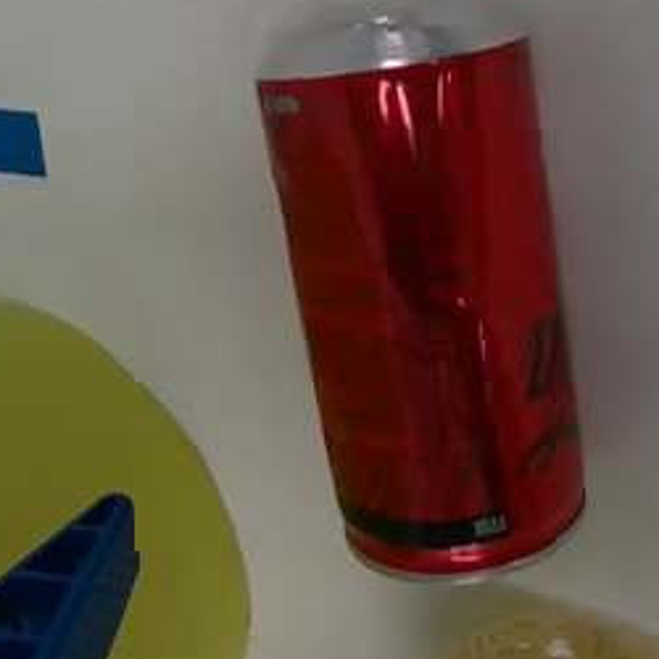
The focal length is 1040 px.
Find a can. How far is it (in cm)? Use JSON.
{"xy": [425, 301], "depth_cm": 18.5}
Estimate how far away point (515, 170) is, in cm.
18.7
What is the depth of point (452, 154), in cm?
17.8
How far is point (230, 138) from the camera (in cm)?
25.5
